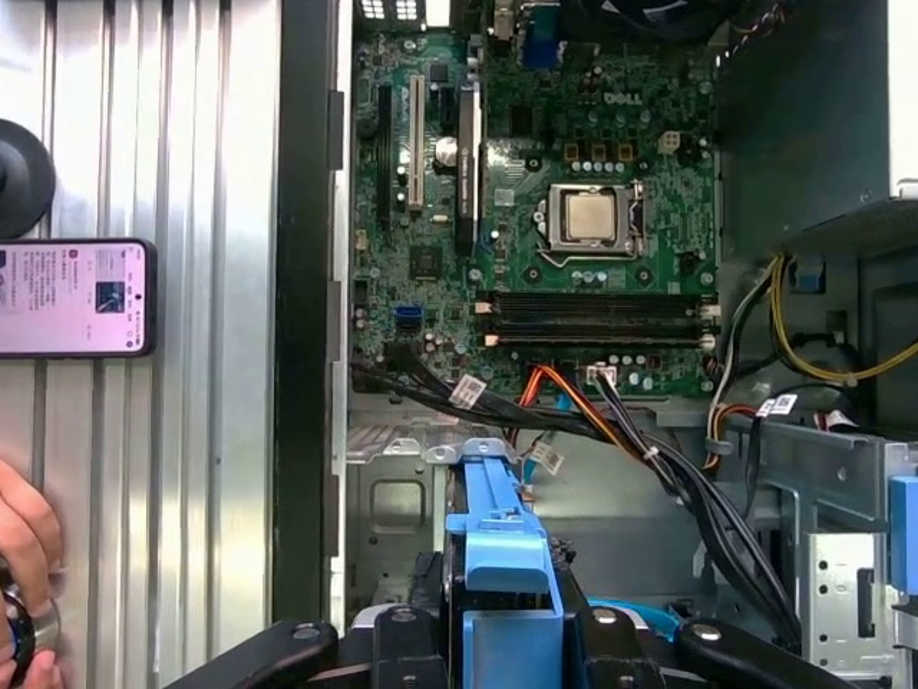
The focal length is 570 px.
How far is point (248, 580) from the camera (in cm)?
38.3
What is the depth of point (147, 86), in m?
0.389
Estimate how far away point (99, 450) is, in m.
0.382
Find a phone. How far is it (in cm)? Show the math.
Location: (78, 297)
Edges: (78, 240), (78, 356)
Apparent size = 356 - 240 = 116 px
Physical size ≈ 7.7 cm
Distance from the camera = focal length · physical size / apparent size = 570 · 7.7 / 116 = 37.8 cm
